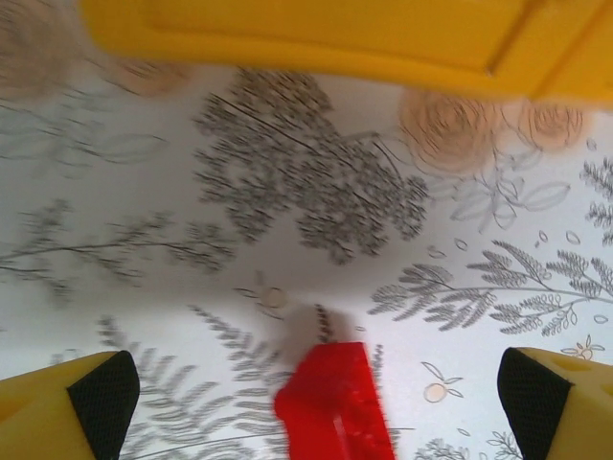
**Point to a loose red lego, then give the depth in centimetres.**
334,407, 10.6 cm

